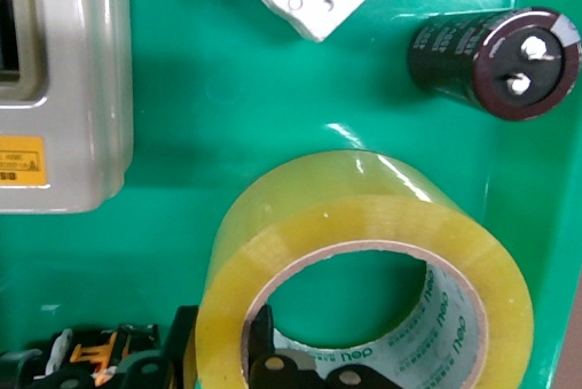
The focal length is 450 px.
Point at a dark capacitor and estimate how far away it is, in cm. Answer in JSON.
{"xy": [512, 63], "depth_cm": 11.8}
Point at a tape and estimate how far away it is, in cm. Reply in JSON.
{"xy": [458, 352], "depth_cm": 15.6}
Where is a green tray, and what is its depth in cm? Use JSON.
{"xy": [237, 98], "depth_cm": 16.7}
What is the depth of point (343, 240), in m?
0.130
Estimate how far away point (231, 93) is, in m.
0.167
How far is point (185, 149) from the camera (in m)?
0.173
